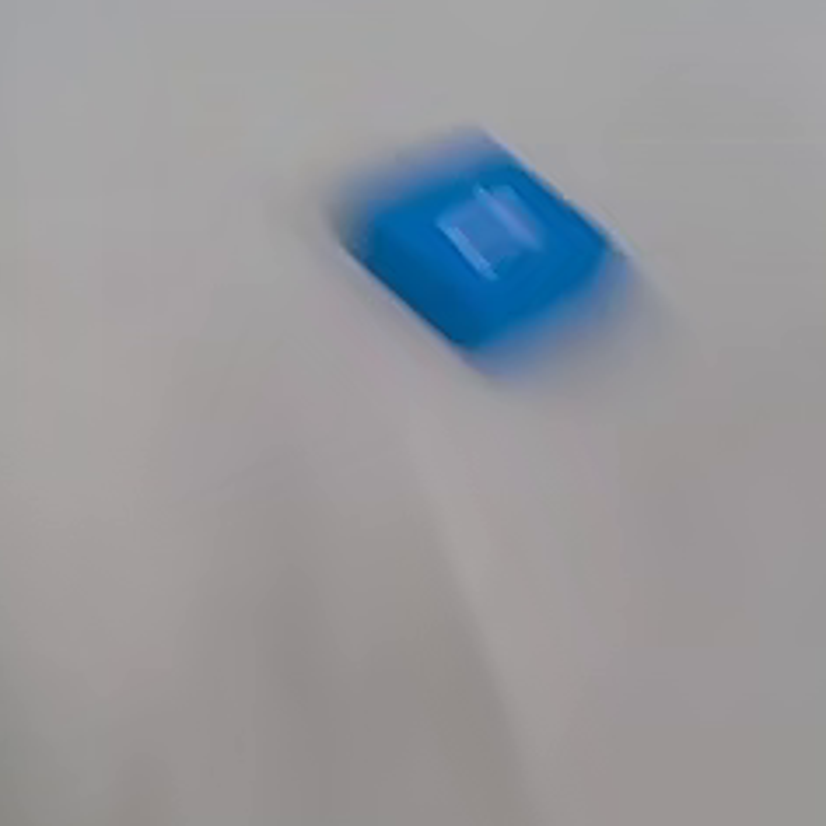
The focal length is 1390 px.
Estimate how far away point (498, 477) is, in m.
0.199
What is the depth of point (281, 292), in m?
0.215
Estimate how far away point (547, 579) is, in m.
0.190
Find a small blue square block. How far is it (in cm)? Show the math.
Location: (460, 232)
Opposite edges: (394, 173), (561, 316)
Size in the image = √((561 − 394)² + (316 − 173)²) = 220 px
Actual size ≈ 3.6 cm
Depth = focal length × actual size / size in the image = 1390 × 3.6 / 220 = 22.7 cm
